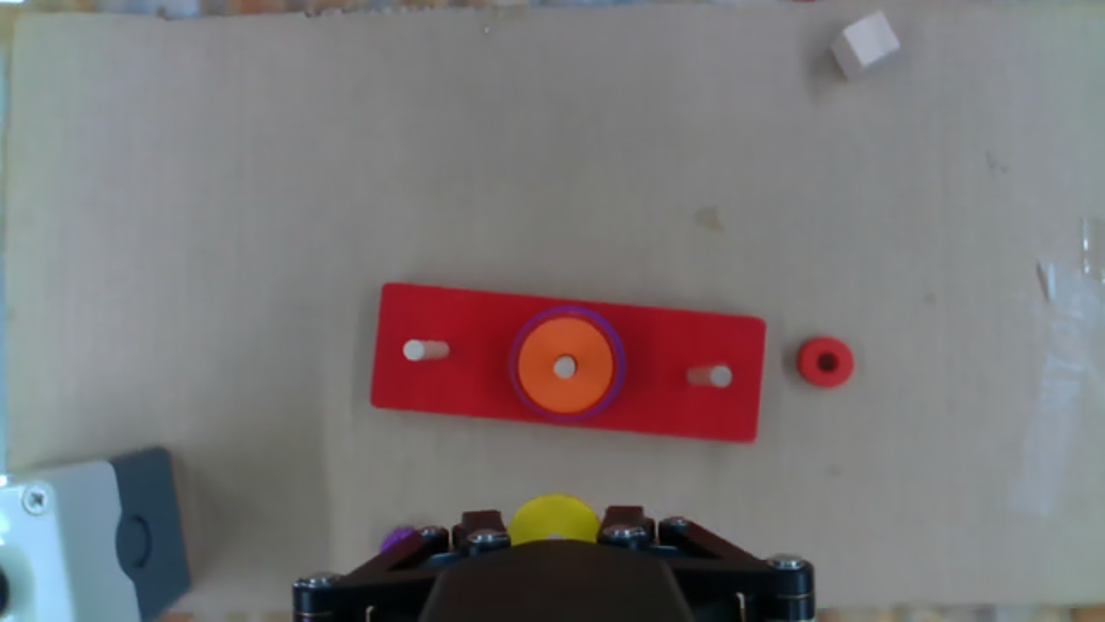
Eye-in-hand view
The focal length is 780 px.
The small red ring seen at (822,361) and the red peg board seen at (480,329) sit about 16.0 cm from each other.
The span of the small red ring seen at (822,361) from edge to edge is 2.5 cm.
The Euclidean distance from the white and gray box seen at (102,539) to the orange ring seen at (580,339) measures 20.8 cm.
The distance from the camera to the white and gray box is 31.0 cm.
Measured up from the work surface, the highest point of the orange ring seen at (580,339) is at 4.1 cm.
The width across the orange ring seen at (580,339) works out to 4.1 cm.
